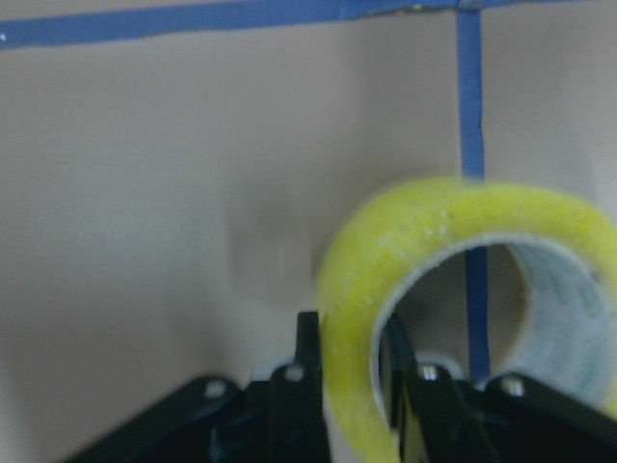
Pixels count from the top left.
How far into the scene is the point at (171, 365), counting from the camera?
Around 7.0 in.
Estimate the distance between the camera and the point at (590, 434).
Around 3.5 in.
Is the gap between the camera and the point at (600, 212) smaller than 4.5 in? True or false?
False.
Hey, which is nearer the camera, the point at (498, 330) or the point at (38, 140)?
The point at (38, 140).
